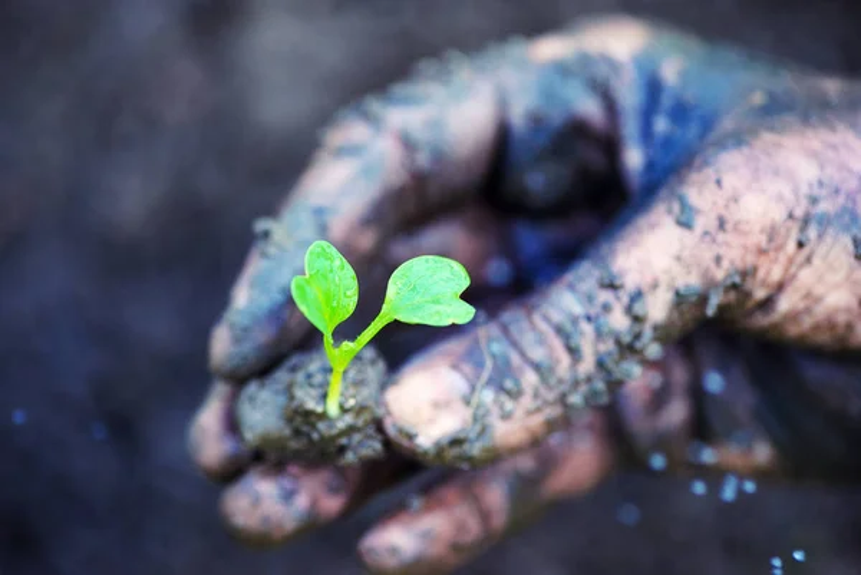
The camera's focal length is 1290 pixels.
Prompt: Given 500 millimetres, is the sprout nearer the camera than that? Answer in JSON.
Response: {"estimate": true}

Prompt: In this image, is the spot at pixel (469, 386) over 200 millimetres away from the camera? Answer in JSON.
Response: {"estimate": true}

Prompt: What's the depth of the spot at pixel (436, 281) in this frame? Measure in millimeters. Roughly is fine. Answer in JSON.
Response: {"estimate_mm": 257}

